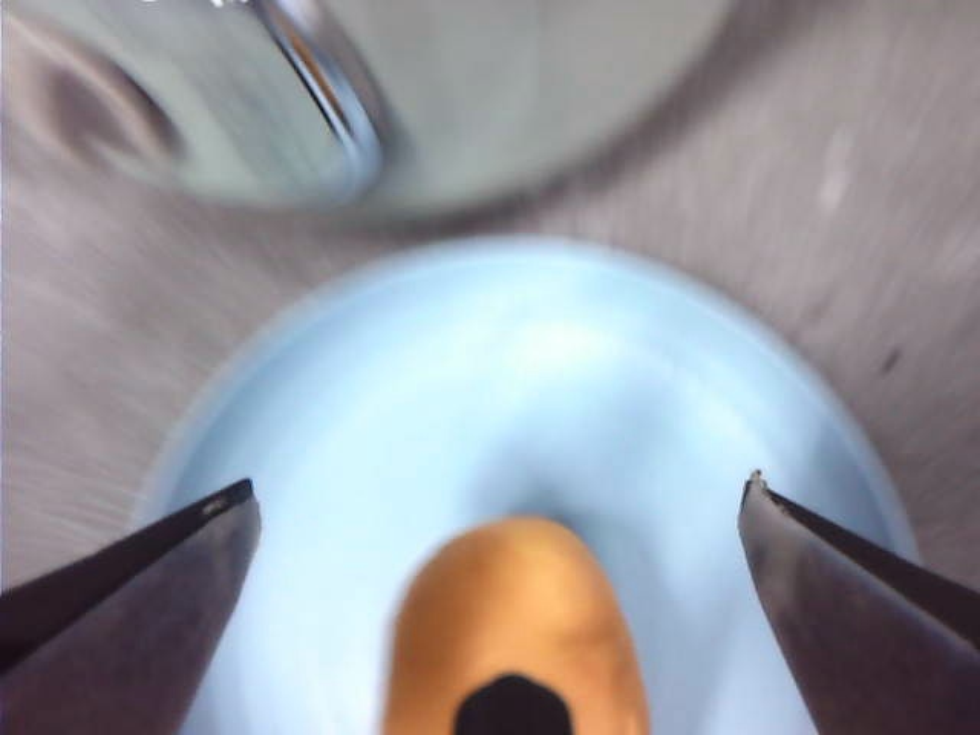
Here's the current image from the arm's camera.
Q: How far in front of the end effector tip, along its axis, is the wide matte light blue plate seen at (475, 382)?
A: about 7.8 centimeters
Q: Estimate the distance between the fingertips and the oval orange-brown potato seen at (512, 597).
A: about 2.3 centimeters
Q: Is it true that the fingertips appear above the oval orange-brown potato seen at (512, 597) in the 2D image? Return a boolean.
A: true
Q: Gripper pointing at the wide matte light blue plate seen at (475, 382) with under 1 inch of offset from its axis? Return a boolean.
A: true
